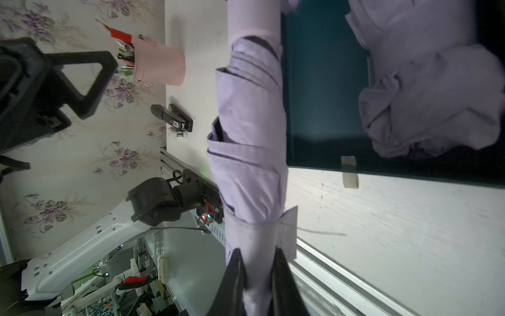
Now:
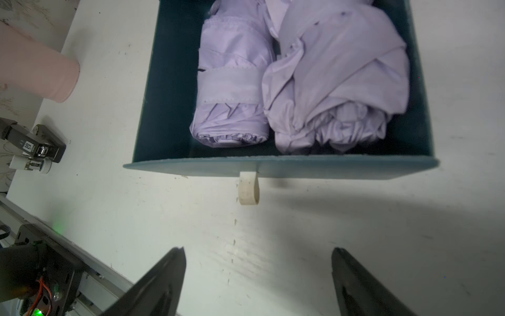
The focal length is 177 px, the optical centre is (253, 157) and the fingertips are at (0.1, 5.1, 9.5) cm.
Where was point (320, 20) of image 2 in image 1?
[414, 60]
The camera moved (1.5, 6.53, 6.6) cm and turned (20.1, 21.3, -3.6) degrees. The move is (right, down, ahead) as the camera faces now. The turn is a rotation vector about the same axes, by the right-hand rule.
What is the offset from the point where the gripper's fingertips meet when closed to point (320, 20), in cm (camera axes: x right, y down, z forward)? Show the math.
In image 1: (414, 60)
Lens distortion: small
Without the rotation = (414, 60) rotated by (-20.1, -21.3, 3.6) degrees = (314, 147)
Shift in y = 147 - 20 = 127 px
Pixels from centre = 147 - 157 = -10 px
Depth = (focal length * move down - pixels from centre * move ahead) / shift = (177 * 6.53 - (-10) * 6.6) / 127 = (1155.81 - (-66)) / 127 = 1221.81 / 127 = 9.6 cm
Right of the camera ≈ 3.6 cm
Down from the camera ≈ -6.9 cm
From the fingertips = (right, down, depth) - fingertips = (3.6, -6.9, 9.6) - (0.1, 5.1, 9.5) = (3.5, -12.0, 0.1) cm
Between the fingers? no
